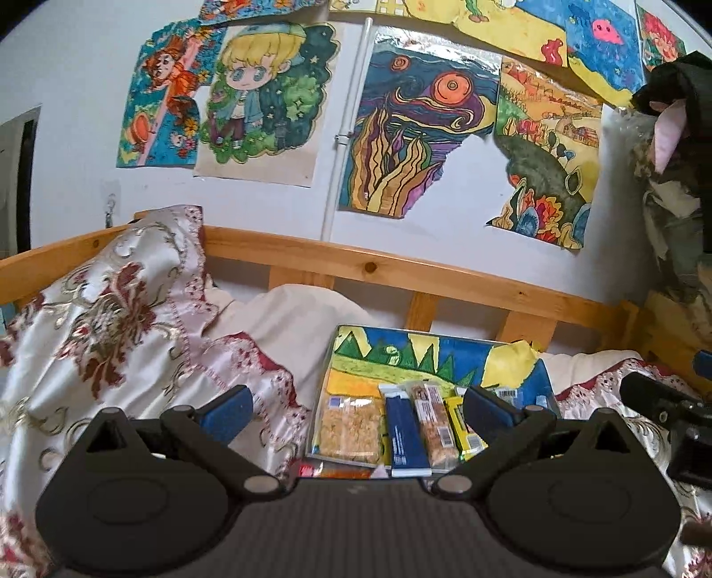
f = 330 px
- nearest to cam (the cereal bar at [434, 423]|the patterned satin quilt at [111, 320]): the patterned satin quilt
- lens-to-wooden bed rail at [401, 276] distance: 556mm
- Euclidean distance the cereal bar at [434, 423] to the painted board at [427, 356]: 150mm
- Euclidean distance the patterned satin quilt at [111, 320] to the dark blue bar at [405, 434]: 358mm
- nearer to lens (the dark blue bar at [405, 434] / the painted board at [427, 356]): the dark blue bar
